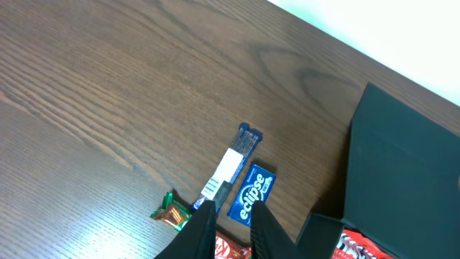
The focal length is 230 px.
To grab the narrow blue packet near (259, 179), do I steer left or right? right
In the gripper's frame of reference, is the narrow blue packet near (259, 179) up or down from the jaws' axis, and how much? down: 0.13 m
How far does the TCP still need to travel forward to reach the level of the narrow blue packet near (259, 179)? 0.18 m
